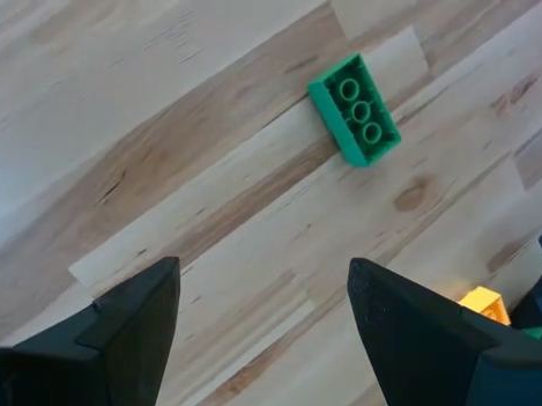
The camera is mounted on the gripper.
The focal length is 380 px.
If the green block at pixel (343, 91) were mistakenly moved to exactly where the orange block at pixel (482, 301) is, would it shift to the right or left?
right
Setting something down next to the orange block at pixel (482, 301) but not between the green block at pixel (343, 91) and the orange block at pixel (482, 301), which side of the orange block at pixel (482, 301) should it go, right or left?
right
